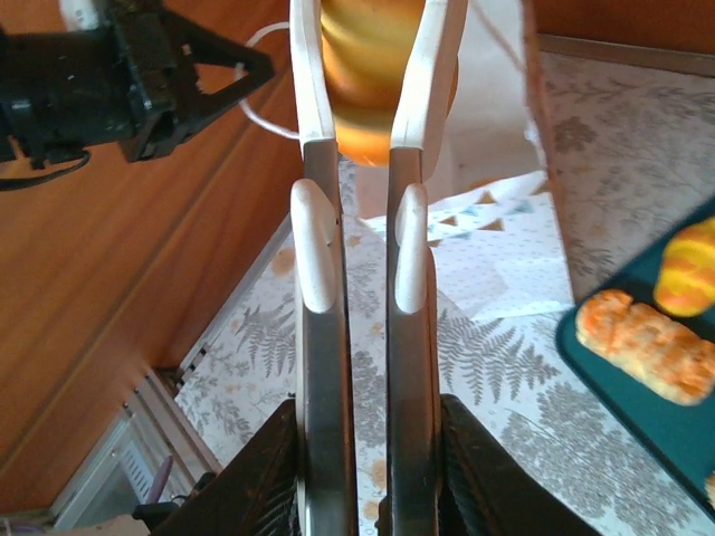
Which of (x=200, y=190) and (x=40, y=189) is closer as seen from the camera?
(x=40, y=189)

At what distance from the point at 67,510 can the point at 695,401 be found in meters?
0.846

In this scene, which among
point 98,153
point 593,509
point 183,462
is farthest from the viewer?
point 183,462

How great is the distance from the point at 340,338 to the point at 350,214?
0.557 metres

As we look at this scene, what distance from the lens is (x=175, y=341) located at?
716 mm

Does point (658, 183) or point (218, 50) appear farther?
point (658, 183)

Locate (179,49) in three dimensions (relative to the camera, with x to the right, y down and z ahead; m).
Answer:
(-0.099, -0.123, 0.238)

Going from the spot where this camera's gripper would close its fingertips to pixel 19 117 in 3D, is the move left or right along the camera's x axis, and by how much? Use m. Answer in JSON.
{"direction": "left", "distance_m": 0.163}

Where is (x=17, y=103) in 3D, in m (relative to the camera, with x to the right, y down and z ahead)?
(-0.159, -0.079, 0.201)

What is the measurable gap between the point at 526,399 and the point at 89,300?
0.555m

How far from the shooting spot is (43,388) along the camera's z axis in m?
0.592

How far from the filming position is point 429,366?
0.081 m

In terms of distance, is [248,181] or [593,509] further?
[248,181]

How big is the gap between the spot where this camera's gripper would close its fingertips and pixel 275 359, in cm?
52.6

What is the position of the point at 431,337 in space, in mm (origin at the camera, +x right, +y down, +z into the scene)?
(14, 12, 83)

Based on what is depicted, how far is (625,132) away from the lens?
0.485m

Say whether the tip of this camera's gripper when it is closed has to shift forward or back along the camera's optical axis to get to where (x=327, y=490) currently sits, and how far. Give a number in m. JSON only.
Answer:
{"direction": "back", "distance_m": 0.021}

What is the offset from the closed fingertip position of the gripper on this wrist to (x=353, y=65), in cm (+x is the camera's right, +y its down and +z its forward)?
(-0.4, -9.2, 2.9)

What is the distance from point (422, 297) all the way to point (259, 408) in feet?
1.804

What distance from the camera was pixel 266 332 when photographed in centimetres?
62.6

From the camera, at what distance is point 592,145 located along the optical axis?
49.7 cm

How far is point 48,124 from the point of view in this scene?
0.212m

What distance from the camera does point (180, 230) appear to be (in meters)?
0.622

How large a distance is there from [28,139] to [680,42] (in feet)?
2.092

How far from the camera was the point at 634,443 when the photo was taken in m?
0.380

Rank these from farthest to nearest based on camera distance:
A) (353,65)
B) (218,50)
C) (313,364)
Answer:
(218,50) > (353,65) > (313,364)

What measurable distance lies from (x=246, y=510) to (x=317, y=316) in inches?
1.43
